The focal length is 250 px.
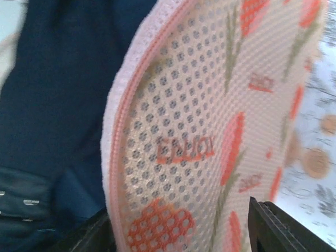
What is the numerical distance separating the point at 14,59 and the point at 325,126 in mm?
245

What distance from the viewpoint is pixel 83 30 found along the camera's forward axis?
5.63 inches

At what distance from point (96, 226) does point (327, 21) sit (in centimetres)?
25.9

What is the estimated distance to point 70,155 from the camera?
5.87 inches

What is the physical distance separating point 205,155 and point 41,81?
10.5cm

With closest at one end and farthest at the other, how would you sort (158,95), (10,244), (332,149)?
(158,95) < (10,244) < (332,149)

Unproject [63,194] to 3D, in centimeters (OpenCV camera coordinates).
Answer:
(-6.3, 4.1, 15.1)

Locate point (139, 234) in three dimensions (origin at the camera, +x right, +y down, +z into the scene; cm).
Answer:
(-1.0, 3.8, 8.5)

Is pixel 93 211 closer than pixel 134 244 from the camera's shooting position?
No

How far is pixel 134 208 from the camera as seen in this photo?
82 millimetres

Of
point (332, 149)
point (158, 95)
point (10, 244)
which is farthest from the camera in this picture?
point (332, 149)

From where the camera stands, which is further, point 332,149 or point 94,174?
point 332,149

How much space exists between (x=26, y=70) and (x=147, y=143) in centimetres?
10.4

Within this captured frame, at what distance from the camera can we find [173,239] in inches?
3.69

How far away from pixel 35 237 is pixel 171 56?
0.434 feet

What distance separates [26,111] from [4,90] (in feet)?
0.058

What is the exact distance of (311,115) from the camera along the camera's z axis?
0.699 feet

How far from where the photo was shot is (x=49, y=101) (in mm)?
145

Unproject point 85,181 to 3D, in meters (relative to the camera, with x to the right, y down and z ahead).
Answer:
(-0.050, 0.034, 0.151)

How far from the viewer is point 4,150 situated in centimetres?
14.7

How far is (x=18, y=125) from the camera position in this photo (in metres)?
0.146

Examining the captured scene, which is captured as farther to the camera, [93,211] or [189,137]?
[93,211]

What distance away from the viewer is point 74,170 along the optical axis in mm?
151
